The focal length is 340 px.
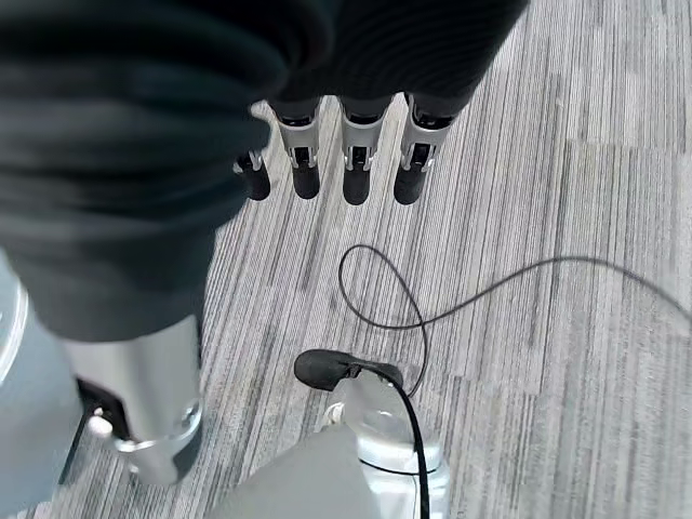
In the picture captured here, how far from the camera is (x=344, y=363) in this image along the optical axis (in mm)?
556

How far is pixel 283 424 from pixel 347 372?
14.5 cm

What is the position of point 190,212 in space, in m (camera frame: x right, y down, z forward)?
(-0.022, -0.010, 0.055)

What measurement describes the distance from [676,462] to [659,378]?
0.126m

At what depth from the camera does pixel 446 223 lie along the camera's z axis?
2.044ft

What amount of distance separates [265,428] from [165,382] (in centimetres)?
56.6

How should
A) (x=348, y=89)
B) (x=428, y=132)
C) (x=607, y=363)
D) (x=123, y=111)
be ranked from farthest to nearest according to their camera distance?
1. (x=607, y=363)
2. (x=428, y=132)
3. (x=348, y=89)
4. (x=123, y=111)

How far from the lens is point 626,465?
1.710 ft

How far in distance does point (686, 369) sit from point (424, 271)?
435mm

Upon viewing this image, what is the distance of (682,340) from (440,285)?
390mm

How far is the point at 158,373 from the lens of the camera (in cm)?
6.5

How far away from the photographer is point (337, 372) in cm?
54.8

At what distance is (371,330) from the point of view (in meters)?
0.596

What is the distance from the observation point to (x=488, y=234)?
2.015 ft

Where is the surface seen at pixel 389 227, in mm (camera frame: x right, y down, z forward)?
(111, -90, 629)

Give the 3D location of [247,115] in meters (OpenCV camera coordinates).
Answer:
(-0.014, -0.028, 0.059)

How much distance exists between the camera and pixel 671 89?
2.092 ft

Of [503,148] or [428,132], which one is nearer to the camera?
[428,132]

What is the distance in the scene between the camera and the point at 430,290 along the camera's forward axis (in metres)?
0.602

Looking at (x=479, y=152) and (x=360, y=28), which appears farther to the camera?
(x=479, y=152)

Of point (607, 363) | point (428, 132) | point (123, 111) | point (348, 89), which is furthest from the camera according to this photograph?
point (607, 363)

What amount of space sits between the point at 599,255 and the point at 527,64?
0.394m

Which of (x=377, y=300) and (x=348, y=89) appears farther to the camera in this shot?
(x=377, y=300)
